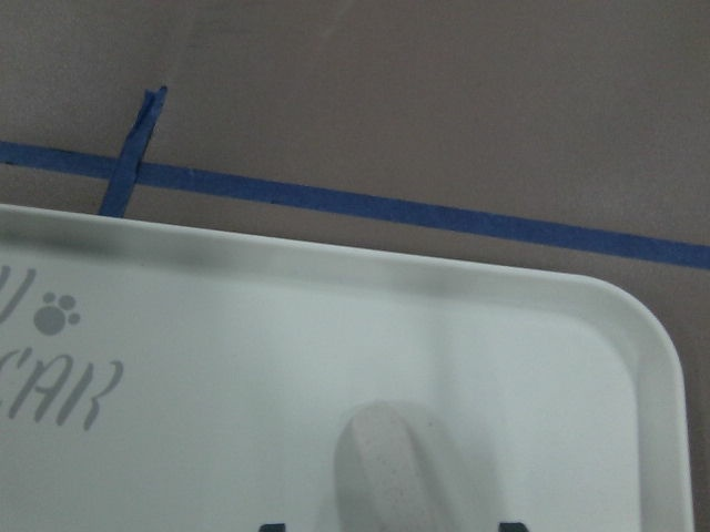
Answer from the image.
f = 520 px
Tell me which of the point at (530, 129) and the point at (28, 362) sits nearer to the lens.
A: the point at (28, 362)
B: the point at (530, 129)
Answer: A
how far away is the point at (468, 380) from the point at (665, 306)
A: 3.7 cm
B: 1.7 cm
C: 8.0 cm
Answer: C
which is deeper the point at (243, 18) or the point at (665, 306)
A: the point at (243, 18)
B: the point at (665, 306)
Answer: A
The point at (601, 191) and the point at (530, 129): distance?
A: 3.8 cm
B: 7.2 cm
Answer: A
Roughly how far is the point at (243, 18) from the point at (28, 362) in the actual scene?
A: 11.5 cm
B: 24.5 cm
C: 16.8 cm
D: 35.6 cm
Answer: C
Depth to the point at (601, 191), please.
A: 12.8 cm
B: 52.6 cm
C: 20.5 cm
D: 32.8 cm
Answer: C
What distance separates the point at (673, 145) from the camera?
A: 75.0 cm
B: 21.2 cm
C: 39.9 cm
Answer: B
